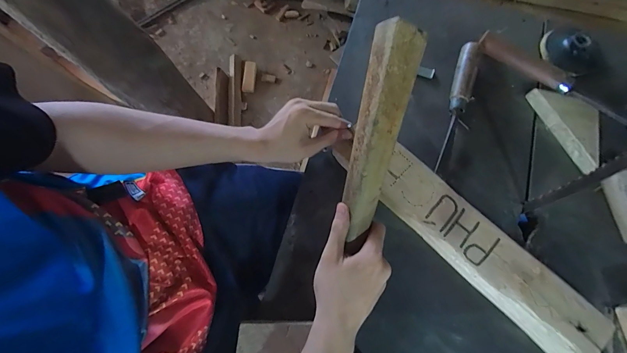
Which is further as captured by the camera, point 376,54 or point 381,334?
point 381,334

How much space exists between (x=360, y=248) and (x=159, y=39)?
4.898 feet

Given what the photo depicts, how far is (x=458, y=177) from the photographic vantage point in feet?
1.50

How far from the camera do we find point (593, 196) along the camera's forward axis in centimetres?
44.1

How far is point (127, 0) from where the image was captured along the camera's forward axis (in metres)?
1.39

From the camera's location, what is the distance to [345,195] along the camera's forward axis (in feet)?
1.21

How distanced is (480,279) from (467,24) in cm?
43.7

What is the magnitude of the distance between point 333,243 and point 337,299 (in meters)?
0.06

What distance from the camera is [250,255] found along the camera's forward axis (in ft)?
1.53

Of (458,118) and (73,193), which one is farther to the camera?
(458,118)

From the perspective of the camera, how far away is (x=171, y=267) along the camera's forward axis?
0.41 m

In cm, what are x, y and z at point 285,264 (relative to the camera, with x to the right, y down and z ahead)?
(-3.9, 12.2, 42.3)

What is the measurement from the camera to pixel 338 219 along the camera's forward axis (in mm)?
361

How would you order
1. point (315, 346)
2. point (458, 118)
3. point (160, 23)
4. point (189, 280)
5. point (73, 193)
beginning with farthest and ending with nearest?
point (160, 23), point (458, 118), point (189, 280), point (73, 193), point (315, 346)

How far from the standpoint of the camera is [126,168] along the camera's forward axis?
0.39 m

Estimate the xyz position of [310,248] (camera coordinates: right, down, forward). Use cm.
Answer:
(-0.4, 10.0, 42.7)

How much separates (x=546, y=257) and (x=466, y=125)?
21.4 cm

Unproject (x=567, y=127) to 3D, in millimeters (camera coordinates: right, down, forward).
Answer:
(379, -74, 457)

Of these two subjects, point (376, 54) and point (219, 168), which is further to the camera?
point (219, 168)

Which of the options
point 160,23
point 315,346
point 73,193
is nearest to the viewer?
point 315,346

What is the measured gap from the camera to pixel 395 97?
1.124 feet

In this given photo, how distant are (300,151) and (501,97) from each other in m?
0.34

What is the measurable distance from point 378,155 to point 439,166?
15.1cm
